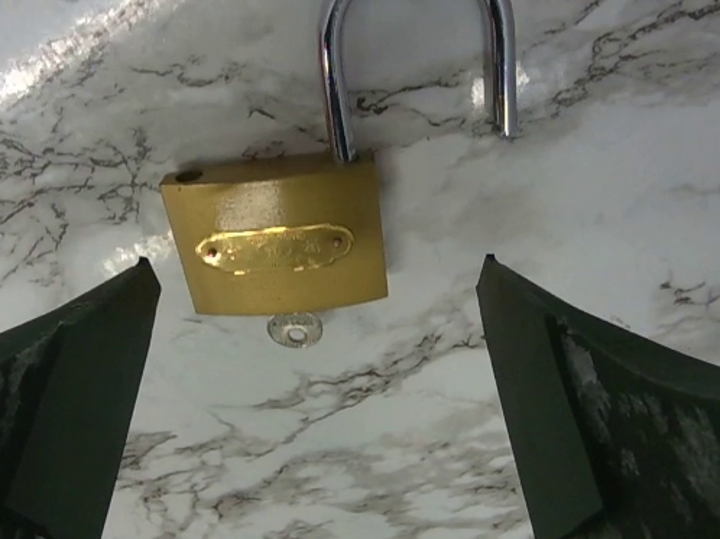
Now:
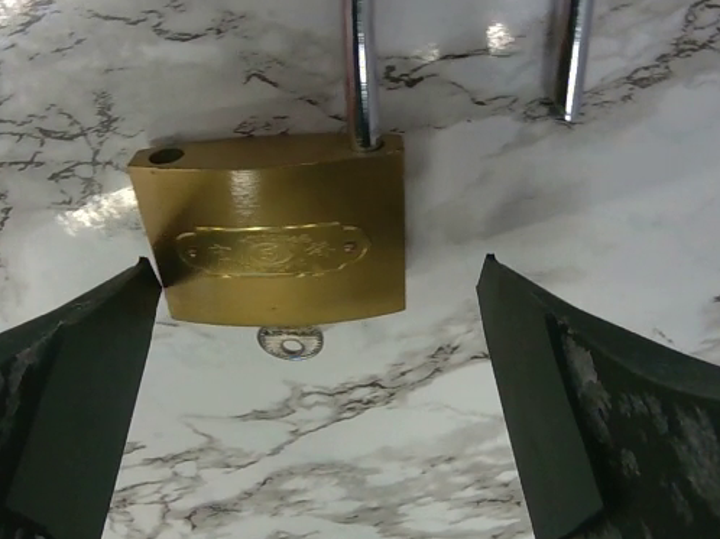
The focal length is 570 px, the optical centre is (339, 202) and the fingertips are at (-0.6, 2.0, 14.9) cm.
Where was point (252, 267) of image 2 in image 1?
[259, 264]
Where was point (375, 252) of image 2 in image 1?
[358, 246]
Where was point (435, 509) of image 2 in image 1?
[437, 496]
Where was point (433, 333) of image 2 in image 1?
[417, 323]
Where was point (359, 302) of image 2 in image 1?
[348, 290]
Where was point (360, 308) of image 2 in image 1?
[350, 295]
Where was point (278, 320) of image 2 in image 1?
[282, 308]
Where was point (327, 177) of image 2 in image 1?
[315, 186]
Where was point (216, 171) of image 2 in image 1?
[227, 185]
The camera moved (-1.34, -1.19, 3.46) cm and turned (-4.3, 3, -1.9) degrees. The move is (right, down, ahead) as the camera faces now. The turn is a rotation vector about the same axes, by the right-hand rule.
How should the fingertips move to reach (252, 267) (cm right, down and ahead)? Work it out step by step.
Same point in image 1: (259, 264)
Lens distortion: small
Corrected for the turn = (259, 264) rotated by (4.3, -3, 1.9) degrees = (227, 218)
Shift in y = 218 - 267 = -49 px
Pixels from centre = 218 - 202 = 16 px
Depth = (focal length * move down - pixels from centre * move ahead) / shift = (570 * (-1.19) - 16 * 3.46) / (-49) = (-678.3 - 55.36) / (-49) = -733.66 / (-49) = 15.0 cm
Right of the camera = (x - centre x) * depth / focal length = (252 - 339) * 15.0 / 570 = -2.3 cm
Down from the camera = (y - centre y) * depth / focal length = (267 - 202) * 15.0 / 570 = 1.7 cm
Offset = (right, down, depth) - fingertips = (-2.3, 1.7, 15.0) - (-0.6, 2.0, 14.9) = (-1.7, -0.3, 0.1) cm
Would the fingertips close on that exact spot? yes
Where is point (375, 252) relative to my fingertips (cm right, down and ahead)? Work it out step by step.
Same point in image 1: (358, 246)
Lens distortion: small
Corrected for the turn = (358, 246) rotated by (4.3, -3, 1.9) degrees = (327, 203)
Shift in y = 203 - 252 = -49 px
Pixels from centre = 203 - 202 = 1 px
Depth = (focal length * move down - pixels from centre * move ahead) / shift = (570 * (-1.19) - 1 * 3.46) / (-49) = (-678.3 - 3.46) / (-49) = -681.76 / (-49) = 13.9 cm
Right of the camera = (x - centre x) * depth / focal length = (375 - 339) * 13.9 / 570 = 0.9 cm
Down from the camera = (y - centre y) * depth / focal length = (252 - 202) * 13.9 / 570 = 1.2 cm
Offset = (right, down, depth) - fingertips = (0.9, 1.2, 13.9) - (-0.6, 2.0, 14.9) = (1.5, -0.8, -1.0) cm
Would the fingertips close on that exact spot? maybe
